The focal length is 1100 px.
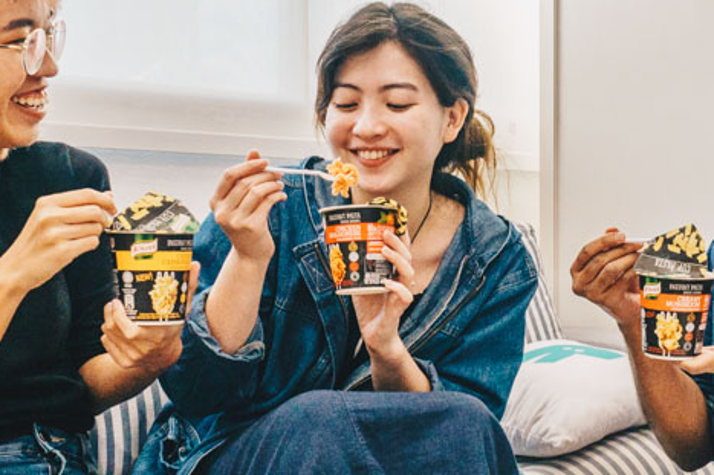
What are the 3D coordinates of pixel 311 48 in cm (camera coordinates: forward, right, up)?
(260, -10, 44)

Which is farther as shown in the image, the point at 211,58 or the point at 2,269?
the point at 211,58

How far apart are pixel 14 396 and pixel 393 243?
52 cm

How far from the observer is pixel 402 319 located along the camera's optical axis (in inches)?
65.3

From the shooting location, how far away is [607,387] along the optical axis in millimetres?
2022

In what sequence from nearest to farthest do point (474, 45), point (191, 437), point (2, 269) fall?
1. point (2, 269)
2. point (191, 437)
3. point (474, 45)

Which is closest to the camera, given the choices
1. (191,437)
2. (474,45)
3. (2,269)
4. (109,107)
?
(2,269)

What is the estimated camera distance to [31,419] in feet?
4.82

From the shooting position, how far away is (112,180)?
226 centimetres

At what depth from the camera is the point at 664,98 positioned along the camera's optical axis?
2.55 metres

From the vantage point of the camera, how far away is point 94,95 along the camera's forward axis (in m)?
2.25

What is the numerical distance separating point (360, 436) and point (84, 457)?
40 centimetres

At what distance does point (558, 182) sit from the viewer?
281 centimetres

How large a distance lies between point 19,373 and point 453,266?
631mm

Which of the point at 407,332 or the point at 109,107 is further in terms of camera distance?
the point at 109,107

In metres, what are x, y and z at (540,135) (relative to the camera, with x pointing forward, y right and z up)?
(2.87, 0.48, 0.27)

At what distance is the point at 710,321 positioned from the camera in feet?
5.38

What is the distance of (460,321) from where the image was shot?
1655 millimetres

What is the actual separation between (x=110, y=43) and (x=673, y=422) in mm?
1405

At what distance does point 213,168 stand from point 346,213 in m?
0.99

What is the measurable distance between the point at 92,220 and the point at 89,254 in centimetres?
26

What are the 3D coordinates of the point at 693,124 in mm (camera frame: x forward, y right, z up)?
(2486, 780, 264)

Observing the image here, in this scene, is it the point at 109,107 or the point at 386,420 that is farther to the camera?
the point at 109,107
